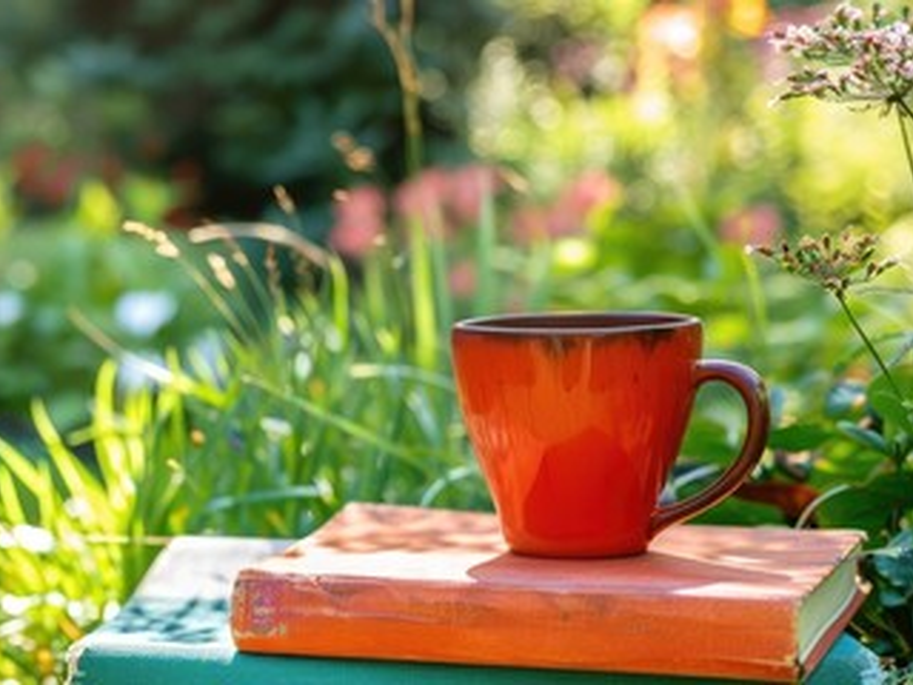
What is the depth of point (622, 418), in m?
1.670
